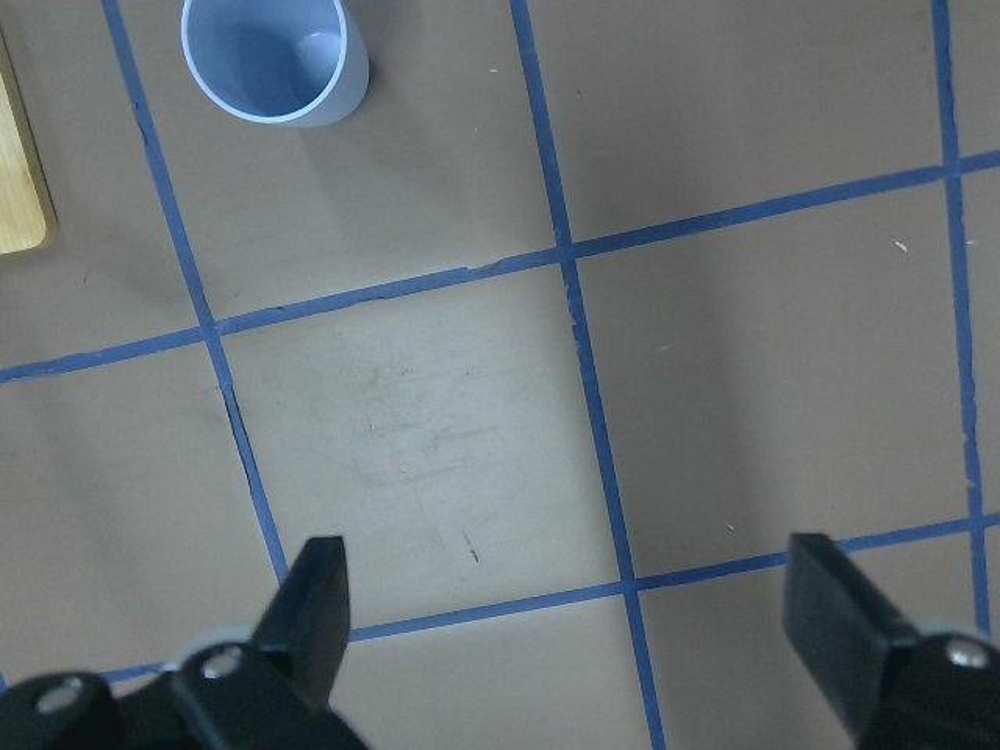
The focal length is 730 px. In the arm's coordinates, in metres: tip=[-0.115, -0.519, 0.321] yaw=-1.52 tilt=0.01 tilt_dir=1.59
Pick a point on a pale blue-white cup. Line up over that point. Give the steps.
Pale blue-white cup: at (275, 61)
Where the gripper would land: (547, 330)
Gap right in the picture ≈ -0.159 m
Gap up in the picture ≈ 0.165 m
Picture right, in the arm's axes = (cos(yaw), sin(yaw)) = (cos(-1.52), sin(-1.52)) = (0.051, -0.999)
Picture up, in the arm's axes = (-sin(yaw), cos(yaw)) = (0.999, 0.051)
Move = gap right × picture right + gap up × picture up = -0.159 × (0.051, -0.999) + 0.165 × (0.999, 0.051) = (0.157, 0.167) m
New position = tip + move = (-0.115, -0.519) + (0.157, 0.167) = (0.042, -0.352) m
Distance to move = √(0.157² + 0.167²) = 0.229 m
Lined up already (within 0.02 m)? 0.229 ≥ 0.02, so no
